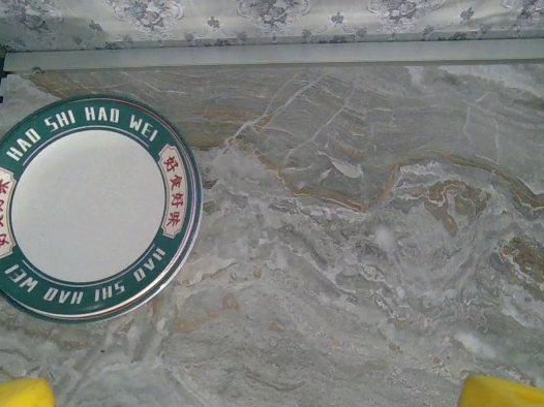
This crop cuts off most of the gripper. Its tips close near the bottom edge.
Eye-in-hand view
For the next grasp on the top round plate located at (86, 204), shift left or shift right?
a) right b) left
b
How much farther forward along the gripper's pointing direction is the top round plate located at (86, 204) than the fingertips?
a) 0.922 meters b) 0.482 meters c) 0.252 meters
c
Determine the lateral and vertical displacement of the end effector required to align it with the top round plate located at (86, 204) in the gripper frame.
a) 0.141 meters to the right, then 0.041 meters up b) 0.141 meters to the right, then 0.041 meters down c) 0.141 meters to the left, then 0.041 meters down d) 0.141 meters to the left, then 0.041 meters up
c
